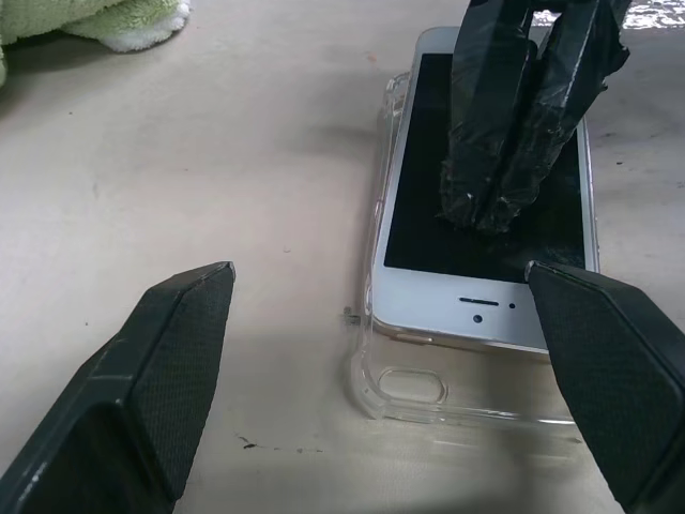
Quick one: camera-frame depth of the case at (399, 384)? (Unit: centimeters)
10 centimeters
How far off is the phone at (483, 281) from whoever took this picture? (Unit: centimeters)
11 centimeters
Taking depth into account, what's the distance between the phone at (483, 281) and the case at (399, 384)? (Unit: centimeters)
3 centimeters
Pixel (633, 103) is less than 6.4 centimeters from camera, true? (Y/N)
N
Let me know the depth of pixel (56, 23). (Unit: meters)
0.17 meters
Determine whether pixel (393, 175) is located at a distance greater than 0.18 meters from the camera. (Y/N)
N
